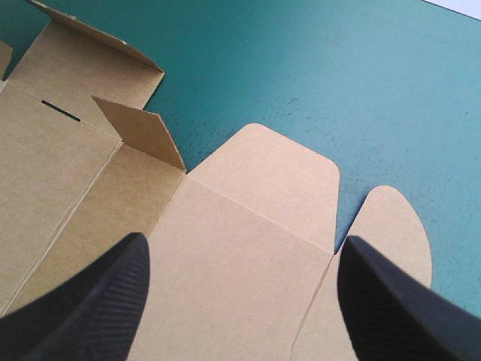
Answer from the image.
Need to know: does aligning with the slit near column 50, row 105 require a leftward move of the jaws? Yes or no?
yes
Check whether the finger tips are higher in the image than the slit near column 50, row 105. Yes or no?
no
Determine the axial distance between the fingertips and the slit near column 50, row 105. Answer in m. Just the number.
0.37
